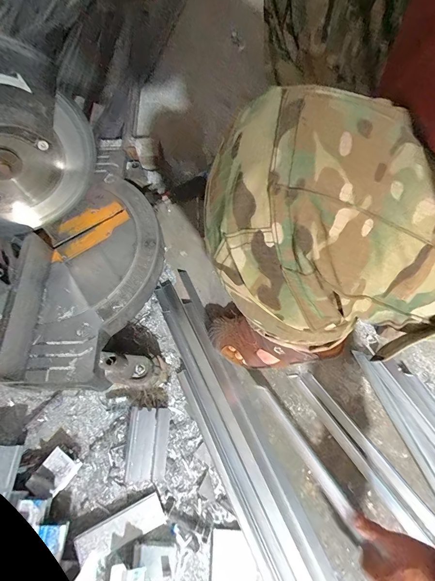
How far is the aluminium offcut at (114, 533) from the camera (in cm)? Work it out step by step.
Opposite edges: (76, 555), (161, 506)
Real size ≈ 15.3 cm
Apparent size = √((161 − 76)² + (555 − 506)²) = 98 px
Focal length ≈ 300 px
Distance from the camera = focal length × real size / apparent size = 300 × 15.3 / 98 = 46.8 cm
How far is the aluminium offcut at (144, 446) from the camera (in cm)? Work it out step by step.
Opposite edges: (145, 408), (140, 483)
Real size ≈ 12.7 cm
Apparent size = √((145 − 140)² + (483 − 408)²) = 75 px
Distance from the camera = focal length × real size / apparent size = 300 × 12.7 / 75 = 50.8 cm
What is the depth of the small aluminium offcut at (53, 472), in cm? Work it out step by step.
Opposite edges: (70, 457), (34, 497)
Real size ≈ 9.0 cm
Apparent size = √((70 − 34)² + (497 − 457)²) = 54 px
Distance from the camera = focal length × real size / apparent size = 300 × 9.0 / 54 = 50.0 cm
